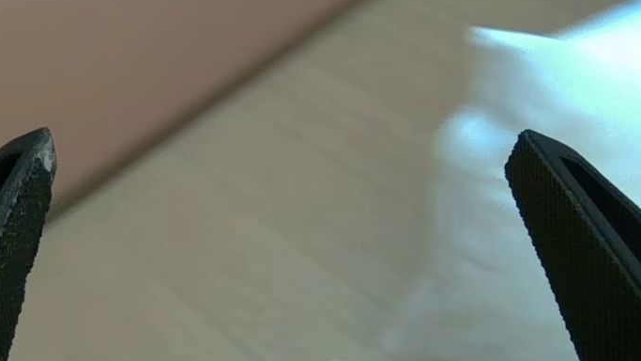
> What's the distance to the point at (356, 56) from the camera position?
The depth of the point at (356, 56) is 135.3 cm.
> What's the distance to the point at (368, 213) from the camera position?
The depth of the point at (368, 213) is 107.3 cm.
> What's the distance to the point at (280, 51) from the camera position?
The depth of the point at (280, 51) is 132.6 cm.
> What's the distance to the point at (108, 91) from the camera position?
The depth of the point at (108, 91) is 95.7 cm.
